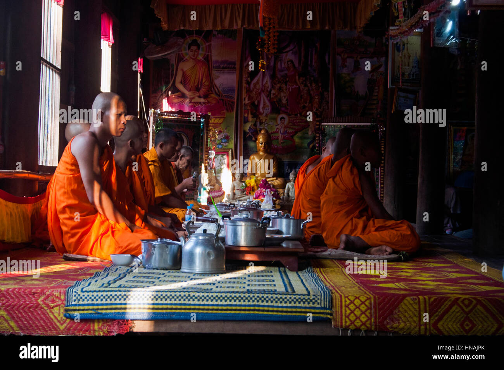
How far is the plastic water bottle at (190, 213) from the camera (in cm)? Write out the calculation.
Edges: (189, 204), (191, 220)
Physical size ≈ 16.2 cm
Apparent size = √((191 − 189)² + (220 − 204)²) = 16 px
Focal length ≈ 480 px
Depth = focal length × physical size / apparent size = 480 × 16.2 / 16 = 486.0 cm
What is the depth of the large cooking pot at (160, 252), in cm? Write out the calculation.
Edges: (138, 256), (181, 256)
Physical size ≈ 26.0 cm
Apparent size = 181 − 138 = 43 px
Depth = focal length × physical size / apparent size = 480 × 26.0 / 43 = 290.2 cm
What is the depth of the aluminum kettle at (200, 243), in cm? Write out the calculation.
Edges: (203, 223), (203, 273)
Physical size ≈ 29.6 cm
Apparent size = 273 − 223 = 50 px
Depth = focal length × physical size / apparent size = 480 × 29.6 / 50 = 284.2 cm
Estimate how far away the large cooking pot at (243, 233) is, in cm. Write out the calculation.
Edges: (223, 220), (269, 220)
Physical size ≈ 29.4 cm
Apparent size = 269 − 223 = 46 px
Depth = focal length × physical size / apparent size = 480 × 29.4 / 46 = 306.8 cm
